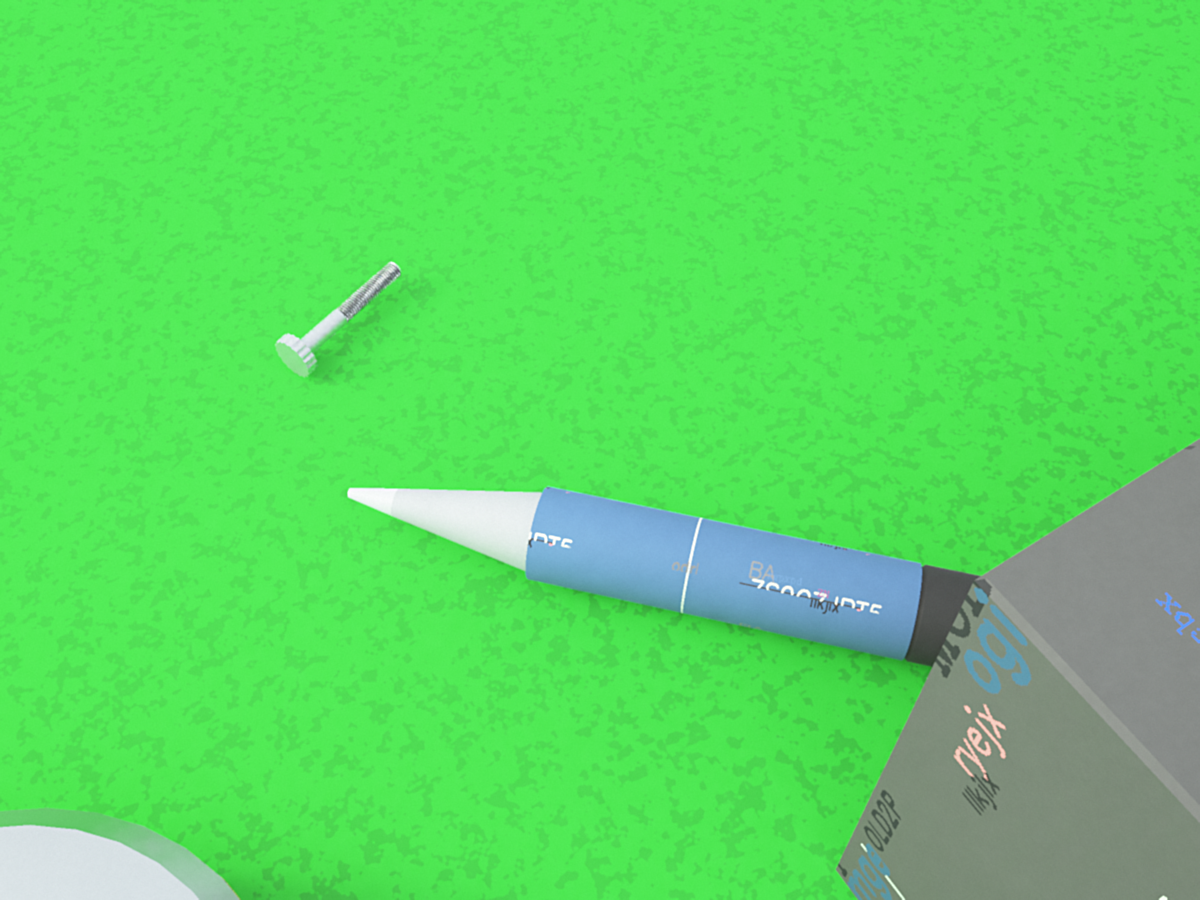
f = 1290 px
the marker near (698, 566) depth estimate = 9.0 inches
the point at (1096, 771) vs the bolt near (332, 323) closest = The point at (1096, 771)
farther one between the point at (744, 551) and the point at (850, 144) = The point at (850, 144)
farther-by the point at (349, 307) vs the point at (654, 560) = 1.9 inches
